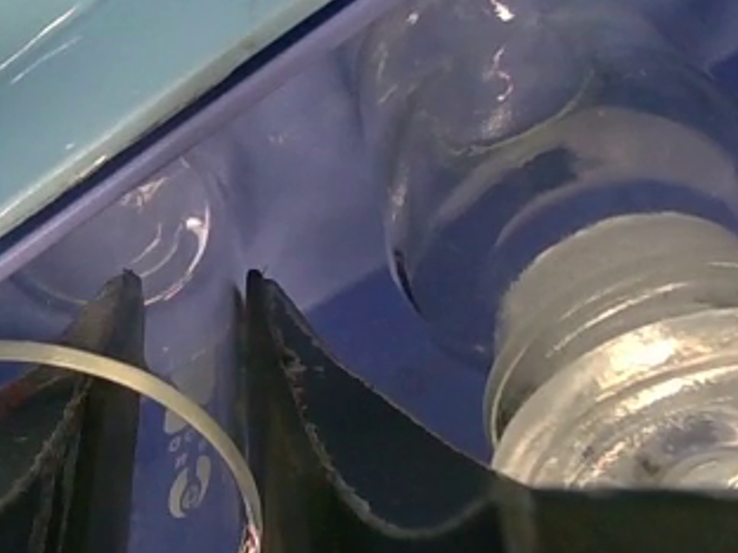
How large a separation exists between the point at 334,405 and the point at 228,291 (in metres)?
0.08

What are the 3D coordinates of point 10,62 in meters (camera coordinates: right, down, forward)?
(-0.063, -0.037, 0.153)

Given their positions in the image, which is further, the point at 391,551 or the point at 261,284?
the point at 261,284

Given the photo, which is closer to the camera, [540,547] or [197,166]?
[540,547]

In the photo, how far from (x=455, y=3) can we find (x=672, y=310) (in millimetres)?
69

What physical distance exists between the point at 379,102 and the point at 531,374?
6.5cm

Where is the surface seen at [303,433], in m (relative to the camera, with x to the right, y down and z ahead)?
(-0.006, 0.015, 0.089)

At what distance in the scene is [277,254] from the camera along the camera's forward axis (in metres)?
0.18

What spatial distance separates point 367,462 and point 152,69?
0.04 metres

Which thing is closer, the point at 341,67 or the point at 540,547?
the point at 540,547

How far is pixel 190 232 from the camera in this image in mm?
166

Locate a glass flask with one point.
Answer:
(571, 142)

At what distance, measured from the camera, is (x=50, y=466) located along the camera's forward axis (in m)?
0.08

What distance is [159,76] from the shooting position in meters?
0.08

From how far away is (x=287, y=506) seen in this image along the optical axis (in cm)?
8.8

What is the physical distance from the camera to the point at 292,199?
0.574 feet

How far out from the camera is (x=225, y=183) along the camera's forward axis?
0.17m

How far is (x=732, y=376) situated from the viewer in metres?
0.08
